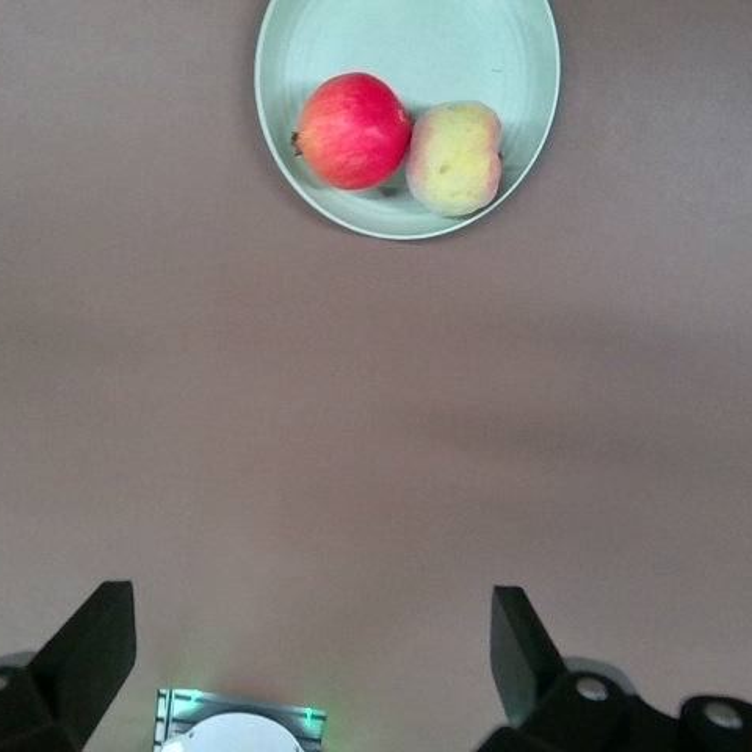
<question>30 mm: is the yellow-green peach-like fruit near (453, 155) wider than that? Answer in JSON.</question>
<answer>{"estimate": true}</answer>
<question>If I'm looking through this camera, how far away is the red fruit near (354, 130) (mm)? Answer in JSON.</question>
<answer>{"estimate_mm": 417}</answer>
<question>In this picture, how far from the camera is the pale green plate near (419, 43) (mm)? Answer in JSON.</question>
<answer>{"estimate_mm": 463}</answer>
